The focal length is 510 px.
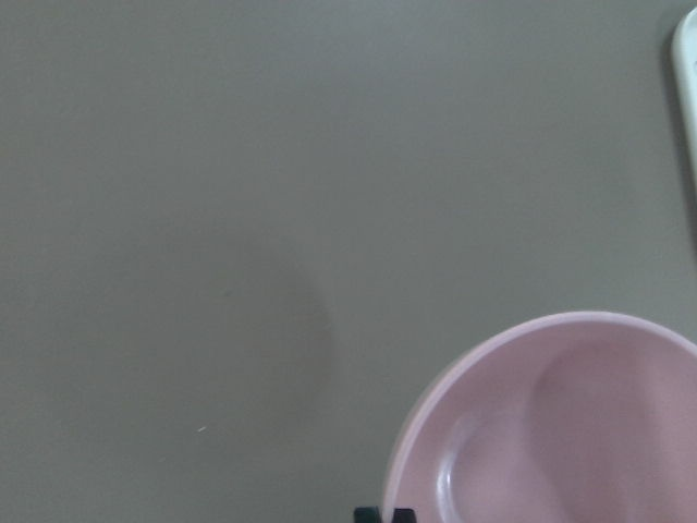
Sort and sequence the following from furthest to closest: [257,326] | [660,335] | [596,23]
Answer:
1. [596,23]
2. [257,326]
3. [660,335]

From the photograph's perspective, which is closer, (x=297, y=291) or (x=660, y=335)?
(x=660, y=335)

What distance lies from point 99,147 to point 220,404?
0.14 metres

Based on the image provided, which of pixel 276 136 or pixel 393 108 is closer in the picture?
pixel 276 136

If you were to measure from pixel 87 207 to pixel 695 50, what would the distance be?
453mm

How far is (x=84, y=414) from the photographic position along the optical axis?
0.25 metres

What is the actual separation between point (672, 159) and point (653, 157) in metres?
0.02

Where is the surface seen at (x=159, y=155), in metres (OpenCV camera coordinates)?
(-0.098, -0.057, 0.263)

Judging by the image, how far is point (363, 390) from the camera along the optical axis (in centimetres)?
29.3

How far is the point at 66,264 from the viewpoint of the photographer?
247 mm

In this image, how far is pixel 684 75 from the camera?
0.38 m

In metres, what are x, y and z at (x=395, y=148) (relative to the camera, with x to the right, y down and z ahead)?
(0.028, -0.070, 0.308)

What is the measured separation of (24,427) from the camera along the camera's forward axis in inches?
9.34

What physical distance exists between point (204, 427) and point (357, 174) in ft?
0.54

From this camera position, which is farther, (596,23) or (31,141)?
(596,23)

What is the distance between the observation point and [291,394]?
0.915ft

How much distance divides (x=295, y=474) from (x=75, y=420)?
11.5 cm

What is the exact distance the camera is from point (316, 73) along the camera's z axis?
0.29 m

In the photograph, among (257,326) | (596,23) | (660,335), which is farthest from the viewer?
(596,23)

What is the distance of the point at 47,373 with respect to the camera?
9.51 inches

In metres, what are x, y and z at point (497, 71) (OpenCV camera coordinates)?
(0.098, -0.128, 0.335)

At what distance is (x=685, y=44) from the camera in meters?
0.39

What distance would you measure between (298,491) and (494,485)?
0.11 metres
